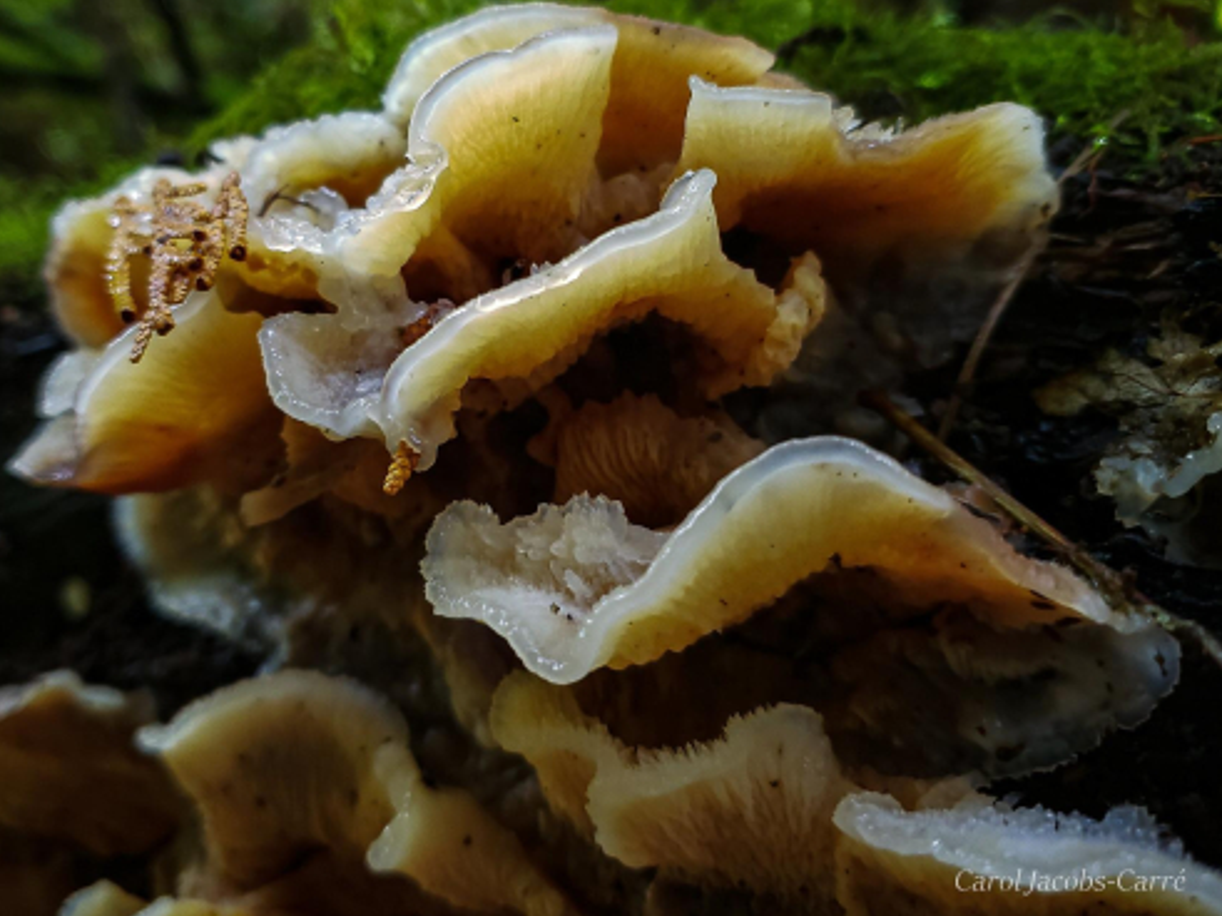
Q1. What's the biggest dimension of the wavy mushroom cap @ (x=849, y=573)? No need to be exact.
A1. Roughly 44 mm

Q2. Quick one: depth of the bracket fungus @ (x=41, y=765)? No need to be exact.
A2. Roughly 107 mm

